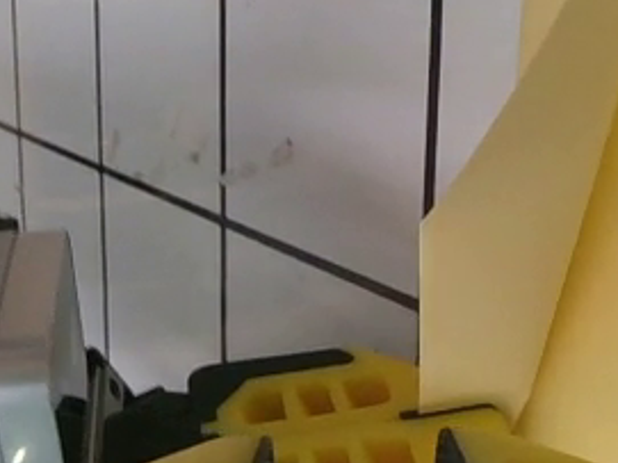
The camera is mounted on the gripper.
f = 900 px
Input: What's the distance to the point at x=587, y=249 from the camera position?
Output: 19.4 cm
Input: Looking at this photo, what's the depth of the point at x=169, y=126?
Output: 33.7 cm
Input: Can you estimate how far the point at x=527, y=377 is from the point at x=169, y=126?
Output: 18.2 cm
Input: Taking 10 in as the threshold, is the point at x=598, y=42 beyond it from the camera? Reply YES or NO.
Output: NO
